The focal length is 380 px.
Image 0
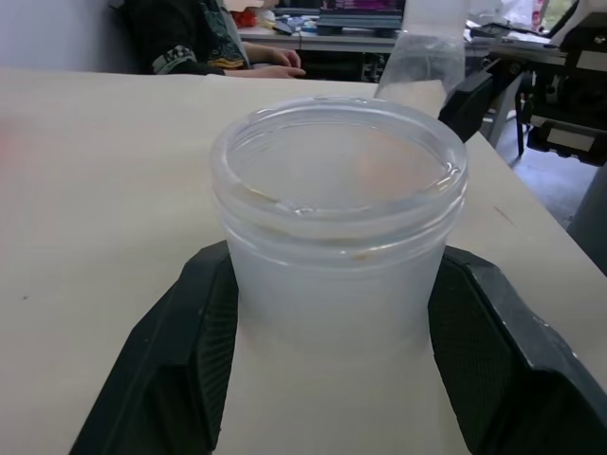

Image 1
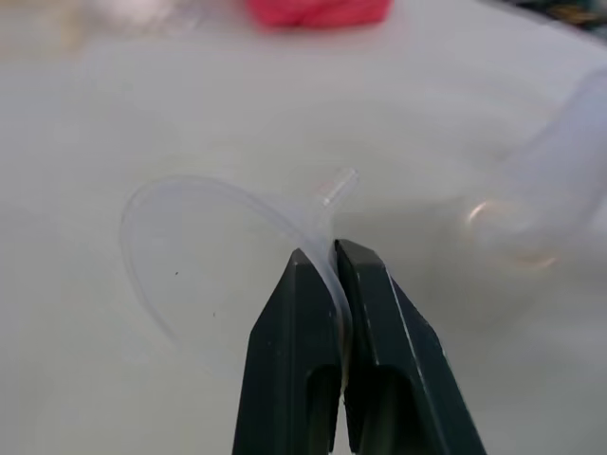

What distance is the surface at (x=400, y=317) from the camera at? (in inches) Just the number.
2.5
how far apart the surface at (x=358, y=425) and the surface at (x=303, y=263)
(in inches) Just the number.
1.2
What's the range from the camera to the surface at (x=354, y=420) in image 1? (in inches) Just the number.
2.6
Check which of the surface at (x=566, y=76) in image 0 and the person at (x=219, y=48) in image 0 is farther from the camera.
person at (x=219, y=48) in image 0
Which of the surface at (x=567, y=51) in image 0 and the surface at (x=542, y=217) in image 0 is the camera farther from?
surface at (x=542, y=217) in image 0
